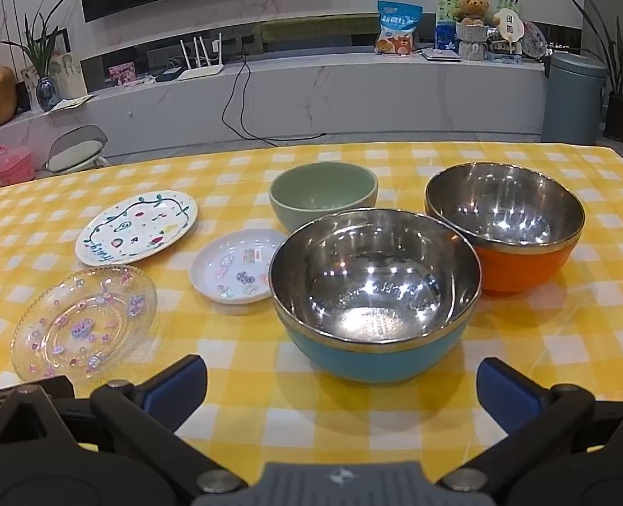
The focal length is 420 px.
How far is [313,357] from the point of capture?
22.9 cm

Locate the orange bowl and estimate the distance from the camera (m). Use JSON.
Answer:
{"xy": [507, 224], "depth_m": 0.318}

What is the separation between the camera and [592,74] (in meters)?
1.20

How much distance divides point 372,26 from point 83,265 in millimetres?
1706

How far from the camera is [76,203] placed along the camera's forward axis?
534 millimetres

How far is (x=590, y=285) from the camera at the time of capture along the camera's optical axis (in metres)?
0.30

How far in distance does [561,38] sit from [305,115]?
128.2 cm

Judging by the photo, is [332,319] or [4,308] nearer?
[332,319]

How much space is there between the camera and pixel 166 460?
6.2 centimetres

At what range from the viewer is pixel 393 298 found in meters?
0.27

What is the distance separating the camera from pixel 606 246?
338mm

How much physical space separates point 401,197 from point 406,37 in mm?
1501

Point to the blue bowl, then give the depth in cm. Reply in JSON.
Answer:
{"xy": [375, 285], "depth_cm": 27.9}

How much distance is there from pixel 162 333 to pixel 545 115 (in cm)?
170.9

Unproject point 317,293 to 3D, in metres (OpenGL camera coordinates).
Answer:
(0.004, -0.027, -0.278)

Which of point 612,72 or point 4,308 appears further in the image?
point 612,72

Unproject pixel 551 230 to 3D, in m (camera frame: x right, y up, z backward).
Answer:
(0.187, 0.018, -0.291)

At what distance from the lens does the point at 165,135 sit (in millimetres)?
1792

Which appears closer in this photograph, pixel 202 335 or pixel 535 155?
pixel 202 335
